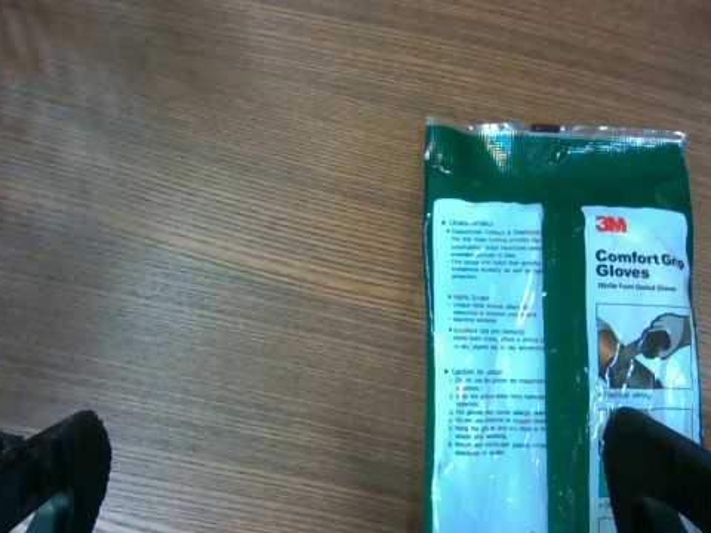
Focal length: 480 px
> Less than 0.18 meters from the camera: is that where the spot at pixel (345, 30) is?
No.
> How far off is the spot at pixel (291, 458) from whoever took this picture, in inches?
8.8
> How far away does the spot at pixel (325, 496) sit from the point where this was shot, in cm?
22.1
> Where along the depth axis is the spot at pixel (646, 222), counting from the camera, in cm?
23.5
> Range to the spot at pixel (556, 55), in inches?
10.0
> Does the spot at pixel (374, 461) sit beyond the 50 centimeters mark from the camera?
No.
